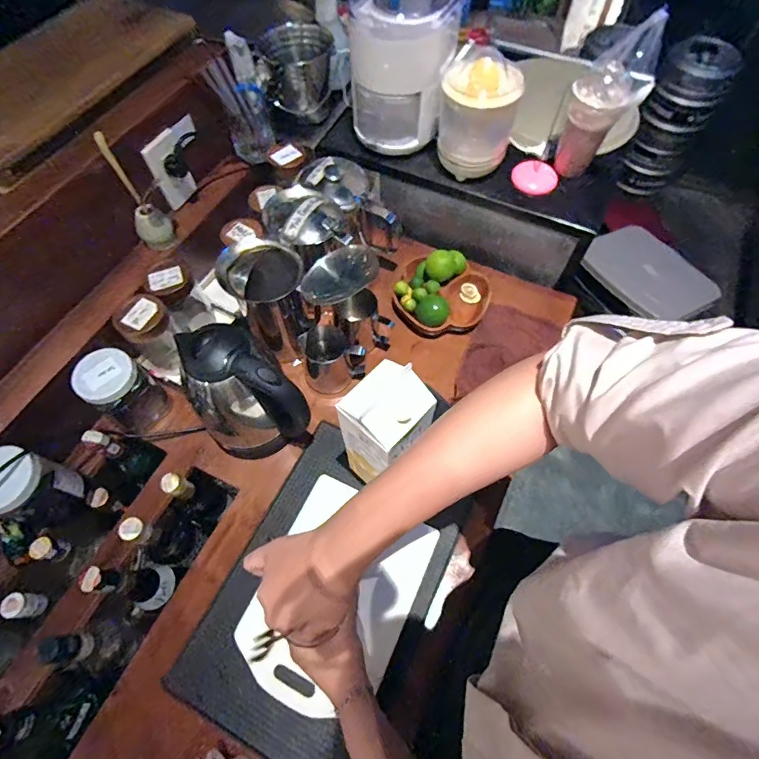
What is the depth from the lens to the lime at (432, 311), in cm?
84.2
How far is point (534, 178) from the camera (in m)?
0.834
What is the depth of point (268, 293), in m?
0.696
